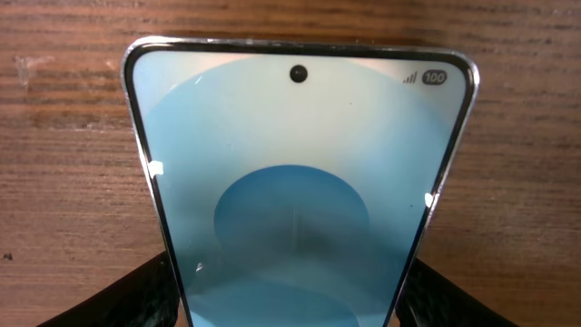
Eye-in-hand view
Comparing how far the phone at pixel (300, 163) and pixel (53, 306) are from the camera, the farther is pixel (53, 306).
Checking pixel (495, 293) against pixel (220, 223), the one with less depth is pixel (220, 223).
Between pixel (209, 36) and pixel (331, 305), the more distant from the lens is pixel (331, 305).
